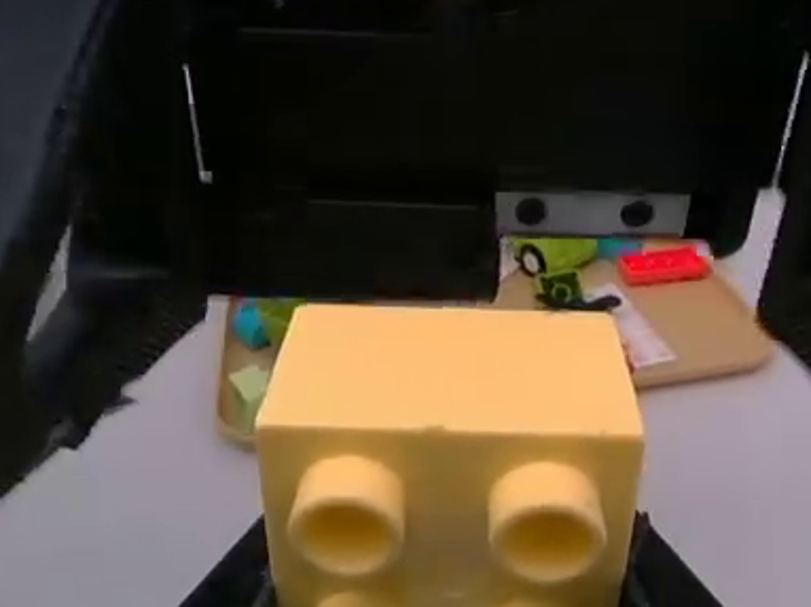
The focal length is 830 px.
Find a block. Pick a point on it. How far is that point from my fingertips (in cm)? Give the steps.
Where the fingertips would meet: pixel (451, 552), depth ≈ 9.5 cm
Block: pixel (449, 451), depth ≈ 6.6 cm
Ahead = object depth − fingertip depth = 6.6 − 9.5 = -2.9 cm
Right of the fingertips ≈ 0.0 cm
Down from the fingertips ≈ -1.9 cm
Straight-line distance = √(ahead² + right² + down²) = √((-2.9)² + 0.0² + (-1.9)²) = 3.5 cm
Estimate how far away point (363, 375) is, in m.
0.07
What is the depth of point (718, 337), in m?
0.58
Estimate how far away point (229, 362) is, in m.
0.58
